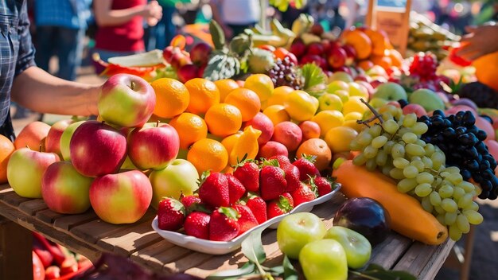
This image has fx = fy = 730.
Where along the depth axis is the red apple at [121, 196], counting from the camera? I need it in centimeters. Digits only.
91.2

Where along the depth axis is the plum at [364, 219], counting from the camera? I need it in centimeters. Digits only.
92.3

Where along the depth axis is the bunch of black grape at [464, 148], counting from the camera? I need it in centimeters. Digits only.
104.9

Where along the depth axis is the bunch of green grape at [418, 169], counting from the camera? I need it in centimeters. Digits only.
98.2

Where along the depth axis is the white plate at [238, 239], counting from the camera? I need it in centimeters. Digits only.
87.1

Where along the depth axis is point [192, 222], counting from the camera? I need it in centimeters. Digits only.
87.2

